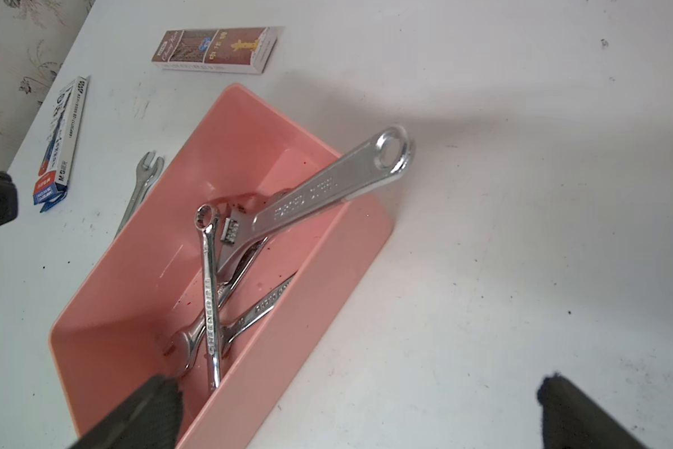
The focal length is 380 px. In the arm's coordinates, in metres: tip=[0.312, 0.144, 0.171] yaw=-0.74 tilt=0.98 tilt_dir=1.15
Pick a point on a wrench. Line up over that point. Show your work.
Wrench: at (373, 165)
Where the gripper would land: (463, 385)
Offset right in the picture ≈ -0.017 m
Offset up in the picture ≈ 0.096 m
Picture right, in the arm's axes = (cos(yaw), sin(yaw)) = (cos(-0.74), sin(-0.74)) = (0.738, -0.674)
Picture up, in the arm's axes = (-sin(yaw), cos(yaw)) = (0.674, 0.738)
Move = offset right × picture right + offset up × picture up = -0.017 × (0.738, -0.674) + 0.096 × (0.674, 0.738) = (0.052, 0.082) m
Goal = tip + move = (0.312, 0.144) + (0.052, 0.082) = (0.364, 0.226) m
Length of the move = √(0.052² + 0.082²) = 0.097 m
Lined up already (within 0.02 m)? 0.097 ≥ 0.02, so no
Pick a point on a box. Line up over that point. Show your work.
Box: at (223, 50)
Where the gripper would land: (463, 385)
Offset right in the picture ≈ -0.237 m
Offset up in the picture ≈ 0.328 m
Picture right, in the arm's axes = (cos(yaw), sin(yaw)) = (cos(-0.74), sin(-0.74)) = (0.738, -0.674)
Picture up, in the arm's axes = (-sin(yaw), cos(yaw)) = (0.674, 0.738)
Move = offset right × picture right + offset up × picture up = -0.237 × (0.738, -0.674) + 0.328 × (0.674, 0.738) = (0.046, 0.402) m
Goal = tip + move = (0.312, 0.144) + (0.046, 0.402) = (0.358, 0.546) m
Length of the move = √(0.046² + 0.402²) = 0.405 m
Lined up already (within 0.02 m)? 0.405 ≥ 0.02, so no
